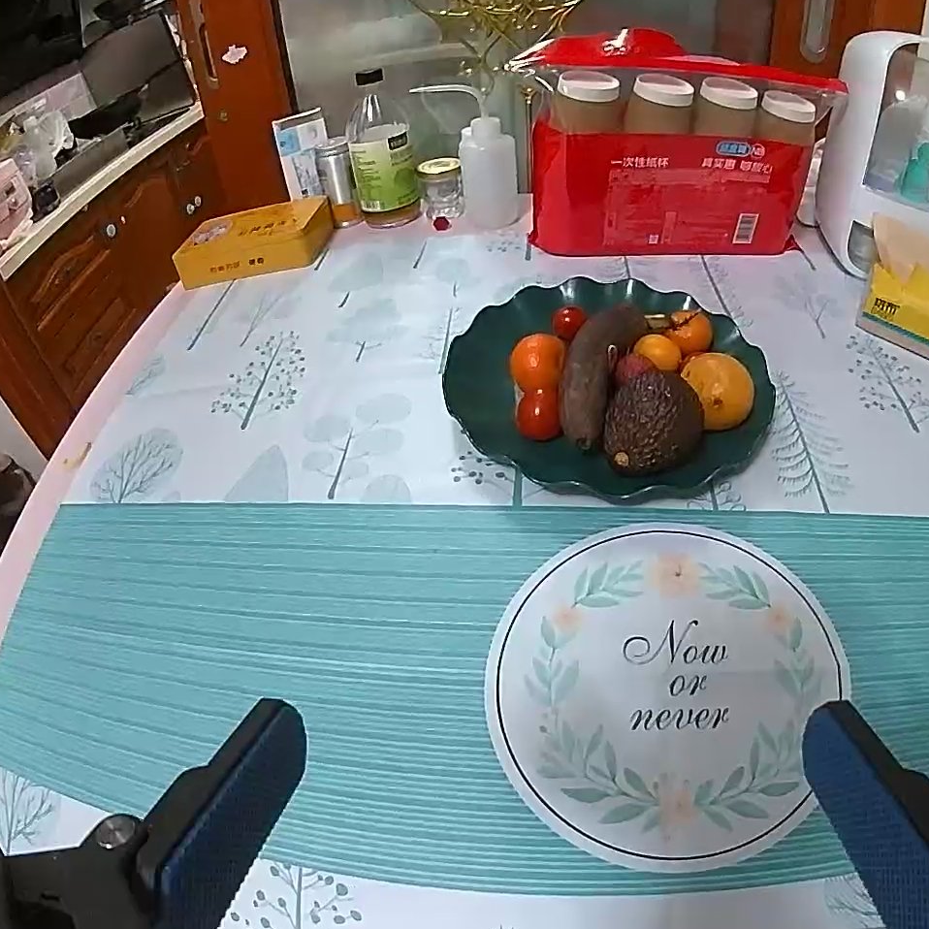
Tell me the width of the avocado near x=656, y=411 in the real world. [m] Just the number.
0.065

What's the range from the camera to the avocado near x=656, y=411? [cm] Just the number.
34.9

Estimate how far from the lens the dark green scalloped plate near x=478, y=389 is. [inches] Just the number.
16.8

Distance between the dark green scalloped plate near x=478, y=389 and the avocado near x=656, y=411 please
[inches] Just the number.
5.7

